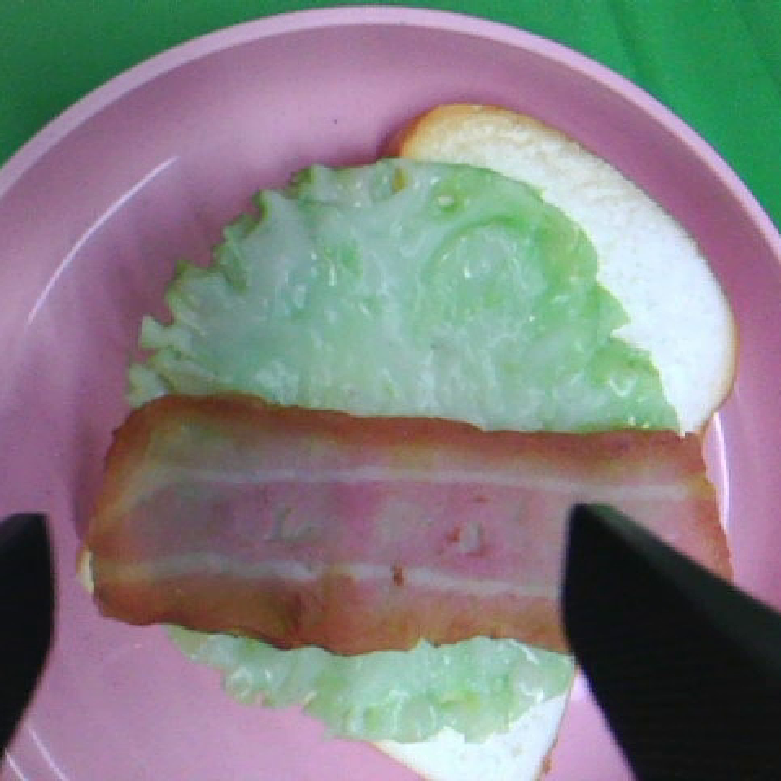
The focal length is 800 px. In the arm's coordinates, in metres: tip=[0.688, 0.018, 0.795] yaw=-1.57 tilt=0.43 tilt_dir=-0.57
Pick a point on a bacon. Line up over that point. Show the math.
Bacon: at (290, 527)
Where the gripper would land: (263, 522)
Offset right in the picture ~ 0.005 m
Offset up in the picture ~ -0.001 m
Picture right, in the arm's axes = (cos(yaw), sin(yaw)) = (cos(-1.57), sin(-1.57)) = (0.001, -1.000)
Picture up, in the arm's axes = (-sin(yaw), cos(yaw)) = (1.000, 0.001)
Move = offset right * picture right + offset up * picture up = 0.005 * (0.001, -1.000) + (-0.001) * (1.000, 0.001) = (-0.001, -0.005) m
Goal = tip + move = (0.688, 0.018) + (-0.001, -0.005) = (0.687, 0.013) m
Length of the move = sqrt((-0.001)**2 + (-0.005)**2) = 0.005 m
Lined up to begin with (within 0.02 m)? 0.005 < 0.02, so yes
